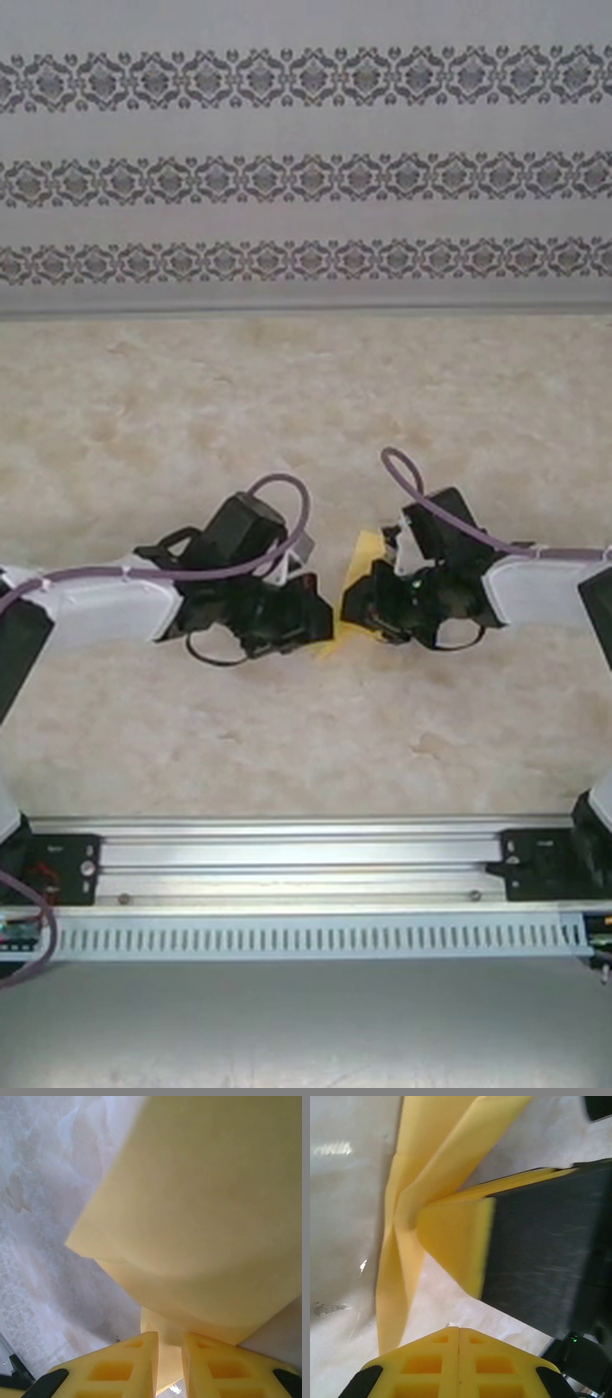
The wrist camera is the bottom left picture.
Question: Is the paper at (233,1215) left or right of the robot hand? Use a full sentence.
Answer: The paper at (233,1215) lies to the gripper's right.

